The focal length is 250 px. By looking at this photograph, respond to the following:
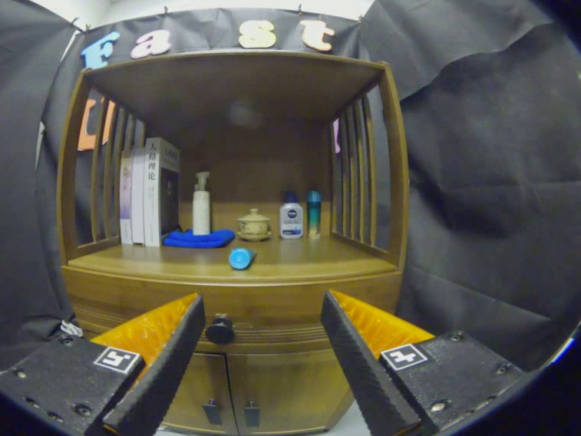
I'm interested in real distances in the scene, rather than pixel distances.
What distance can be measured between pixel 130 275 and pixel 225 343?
0.167 meters

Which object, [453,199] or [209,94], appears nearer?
[209,94]

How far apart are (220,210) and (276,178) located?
0.583ft

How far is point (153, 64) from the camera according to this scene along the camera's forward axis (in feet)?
0.891

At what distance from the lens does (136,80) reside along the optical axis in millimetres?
311

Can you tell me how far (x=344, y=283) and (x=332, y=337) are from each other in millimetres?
215

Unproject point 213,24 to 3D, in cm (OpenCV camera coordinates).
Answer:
(-37.1, -117.6, 85.5)

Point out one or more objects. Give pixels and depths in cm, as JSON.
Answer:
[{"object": "white pump bottle", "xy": [201, 204], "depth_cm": 57.9}, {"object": "lidded ceramic cup", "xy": [253, 225], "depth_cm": 57.7}, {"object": "countertop stand books", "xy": [149, 191], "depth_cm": 45.1}, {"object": "blue cloth", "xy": [199, 239], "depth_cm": 49.0}, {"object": "top shelf", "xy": [233, 72], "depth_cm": 34.6}]

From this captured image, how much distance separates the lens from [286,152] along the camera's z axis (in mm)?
646

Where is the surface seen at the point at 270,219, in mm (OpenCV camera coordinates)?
(-52, 6, 652)

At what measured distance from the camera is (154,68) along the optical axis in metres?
0.288

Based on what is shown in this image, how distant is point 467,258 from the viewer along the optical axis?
65.2 centimetres

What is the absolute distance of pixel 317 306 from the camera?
12.78 inches

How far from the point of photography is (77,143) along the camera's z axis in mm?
267

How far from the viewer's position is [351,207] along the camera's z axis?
0.526 metres

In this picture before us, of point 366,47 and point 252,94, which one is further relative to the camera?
point 366,47

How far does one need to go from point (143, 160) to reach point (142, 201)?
10.2 cm

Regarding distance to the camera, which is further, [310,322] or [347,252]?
[347,252]
